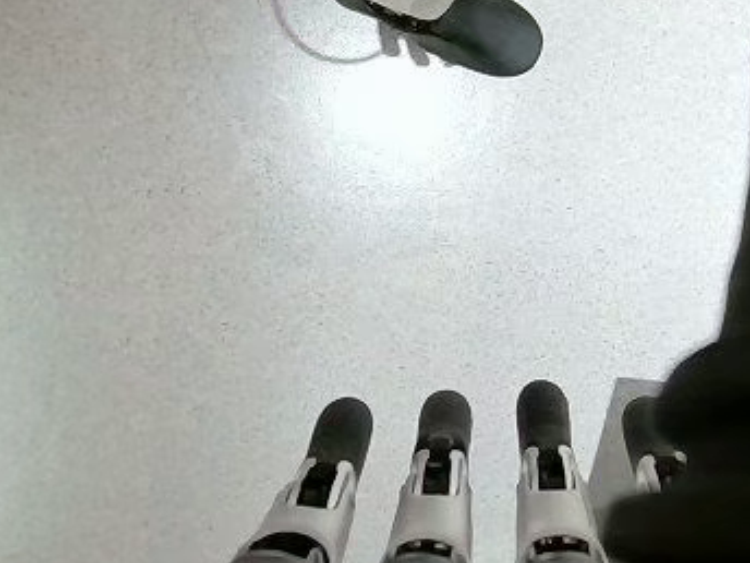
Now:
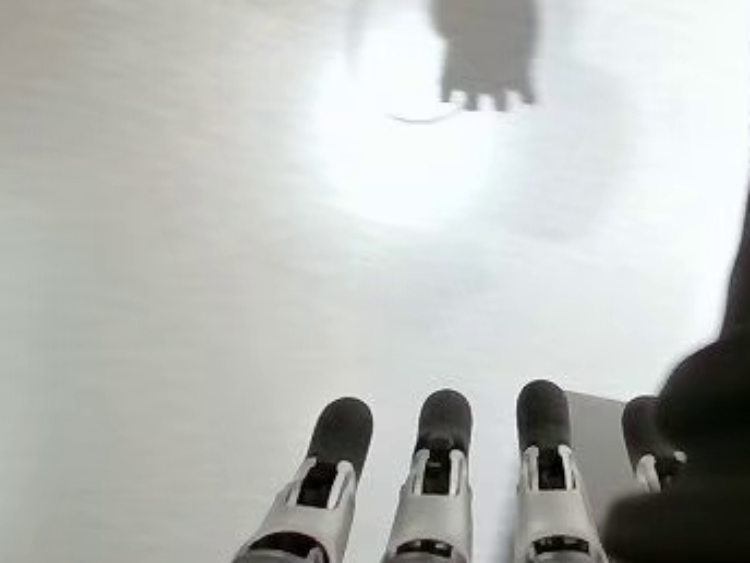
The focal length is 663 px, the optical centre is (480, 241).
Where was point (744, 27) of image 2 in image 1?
out of view
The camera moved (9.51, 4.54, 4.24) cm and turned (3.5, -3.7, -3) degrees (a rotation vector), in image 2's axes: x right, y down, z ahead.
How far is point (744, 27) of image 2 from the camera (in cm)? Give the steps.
In image 1: out of view, so can't triangulate
Estimated depth ≈ 46.1 cm
